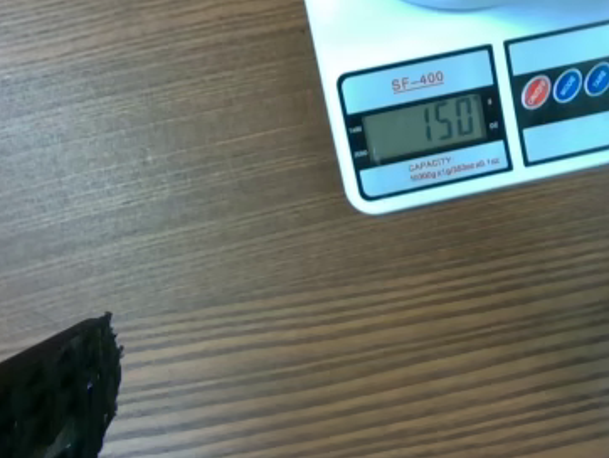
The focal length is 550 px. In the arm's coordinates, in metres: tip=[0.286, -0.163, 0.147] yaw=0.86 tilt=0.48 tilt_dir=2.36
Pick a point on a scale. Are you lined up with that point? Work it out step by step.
Scale: at (586, 127)
Spot straight below the gripper: (369, 242)
Offset right in the picture ≈ 0.095 m
Offset up in the picture ≈ 0.054 m
Picture right, in the arm's axes = (cos(yaw), sin(yaw)) = (cos(0.86), sin(0.86)) = (0.652, 0.758)
Picture up, in the arm's axes = (-sin(yaw), cos(yaw)) = (-0.758, 0.652)
Move = offset right × picture right + offset up × picture up = 0.095 × (0.652, 0.758) + 0.054 × (-0.758, 0.652) = (0.021, 0.107) m
Goal = tip + move = (0.286, -0.163) + (0.021, 0.107) = (0.307, -0.056) m
Length of the move = √(0.021² + 0.107²) = 0.109 m
Lined up (within 0.02 m)? 0.109 ≥ 0.02, so no
